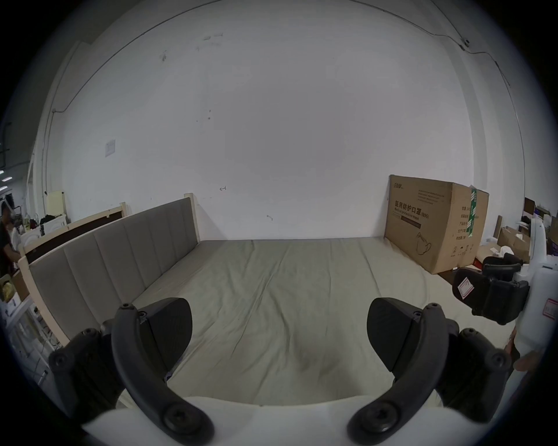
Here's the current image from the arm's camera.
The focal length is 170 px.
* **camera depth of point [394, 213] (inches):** 40.6
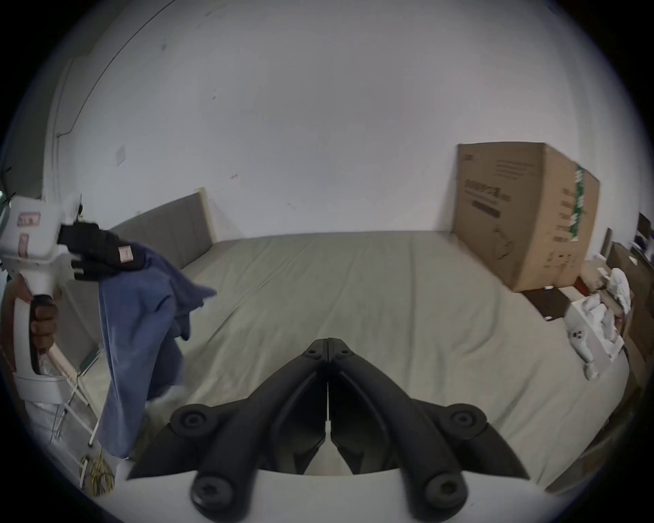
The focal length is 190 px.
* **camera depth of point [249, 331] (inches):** 17.9
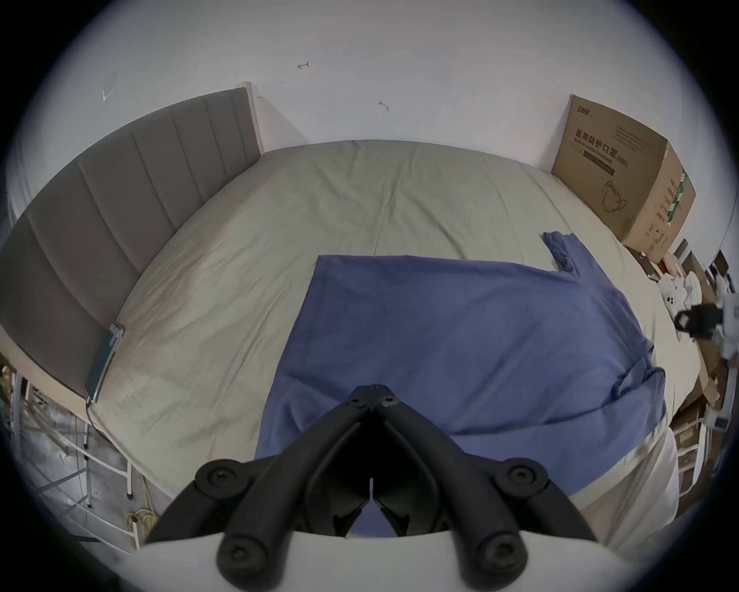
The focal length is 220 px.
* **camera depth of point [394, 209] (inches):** 15.9
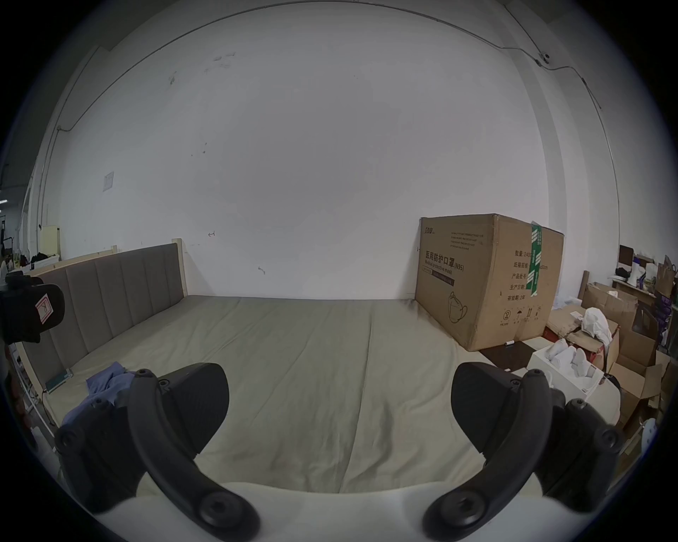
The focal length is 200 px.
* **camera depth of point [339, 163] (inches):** 39.7
